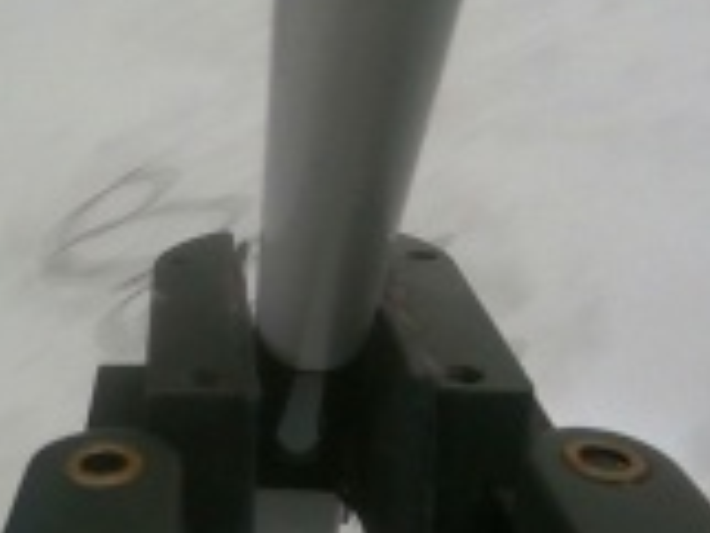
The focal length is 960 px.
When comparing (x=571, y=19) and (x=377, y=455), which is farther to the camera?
(x=571, y=19)

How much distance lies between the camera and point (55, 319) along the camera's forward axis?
23.4cm

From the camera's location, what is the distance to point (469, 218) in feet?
0.649

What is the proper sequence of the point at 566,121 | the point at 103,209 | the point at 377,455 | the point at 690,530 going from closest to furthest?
1. the point at 690,530
2. the point at 377,455
3. the point at 566,121
4. the point at 103,209

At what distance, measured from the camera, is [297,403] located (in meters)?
0.092

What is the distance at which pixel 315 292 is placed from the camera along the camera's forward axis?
0.083 metres

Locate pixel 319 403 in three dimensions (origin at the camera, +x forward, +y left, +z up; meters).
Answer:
(0.092, 0.004, -0.013)

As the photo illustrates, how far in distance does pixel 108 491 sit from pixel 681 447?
0.122 metres

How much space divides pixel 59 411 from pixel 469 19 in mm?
131

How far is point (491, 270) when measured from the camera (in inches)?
7.55

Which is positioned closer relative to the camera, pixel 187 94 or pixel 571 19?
pixel 571 19

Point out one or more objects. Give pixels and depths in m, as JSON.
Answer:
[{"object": "marker", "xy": [368, 15], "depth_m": 0.061}, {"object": "scribble", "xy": [116, 213], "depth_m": 0.240}]

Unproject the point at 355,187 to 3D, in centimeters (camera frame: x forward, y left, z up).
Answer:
(7.3, 0.0, 0.6)

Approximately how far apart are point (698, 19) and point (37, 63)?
18.2 centimetres

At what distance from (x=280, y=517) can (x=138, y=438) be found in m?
0.027

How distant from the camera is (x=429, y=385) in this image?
7.6 centimetres

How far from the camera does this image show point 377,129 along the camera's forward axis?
2.70 inches

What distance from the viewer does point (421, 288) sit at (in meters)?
0.093
